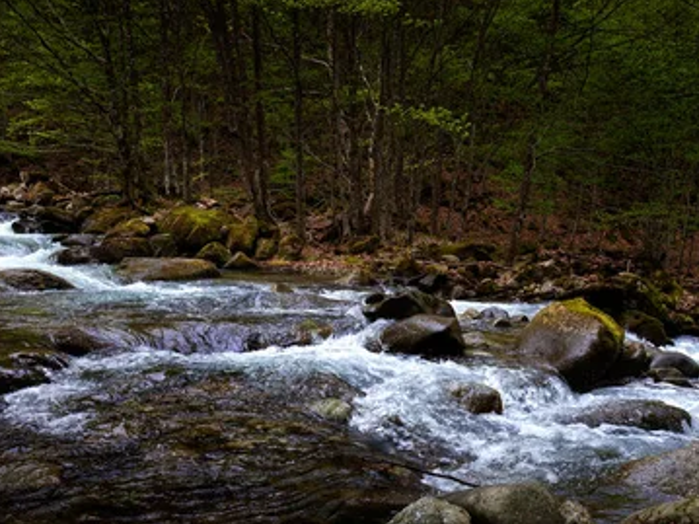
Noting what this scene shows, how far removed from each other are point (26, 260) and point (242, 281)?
17.5 feet

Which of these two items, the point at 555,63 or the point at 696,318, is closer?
the point at 696,318

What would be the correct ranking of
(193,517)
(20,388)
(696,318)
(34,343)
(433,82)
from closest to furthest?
(193,517) → (20,388) → (34,343) → (696,318) → (433,82)

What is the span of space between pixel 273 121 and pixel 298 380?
14.9 meters

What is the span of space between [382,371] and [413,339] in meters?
0.96

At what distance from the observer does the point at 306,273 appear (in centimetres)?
1410

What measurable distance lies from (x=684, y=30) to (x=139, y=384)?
1414cm

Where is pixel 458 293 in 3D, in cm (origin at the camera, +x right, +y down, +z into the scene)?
(238, 70, 1303)

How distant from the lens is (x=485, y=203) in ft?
84.2

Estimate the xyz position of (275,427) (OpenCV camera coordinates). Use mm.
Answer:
(-665, 1476, 5130)

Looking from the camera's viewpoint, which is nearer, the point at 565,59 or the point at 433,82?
the point at 565,59

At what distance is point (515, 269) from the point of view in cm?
1508

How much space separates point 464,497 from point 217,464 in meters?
1.83

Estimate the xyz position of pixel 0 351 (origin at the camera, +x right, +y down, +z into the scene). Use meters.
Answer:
(-3.88, 1.00, 6.31)

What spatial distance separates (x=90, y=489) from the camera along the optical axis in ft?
12.3

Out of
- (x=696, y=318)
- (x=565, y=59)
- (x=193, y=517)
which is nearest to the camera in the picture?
(x=193, y=517)

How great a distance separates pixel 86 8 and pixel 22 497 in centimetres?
1615

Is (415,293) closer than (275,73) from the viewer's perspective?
Yes

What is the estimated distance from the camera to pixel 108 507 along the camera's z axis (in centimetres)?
355

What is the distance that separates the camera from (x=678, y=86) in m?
13.6

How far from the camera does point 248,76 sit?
1783cm

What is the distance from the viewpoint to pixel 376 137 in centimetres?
1573

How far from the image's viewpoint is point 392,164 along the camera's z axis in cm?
1999
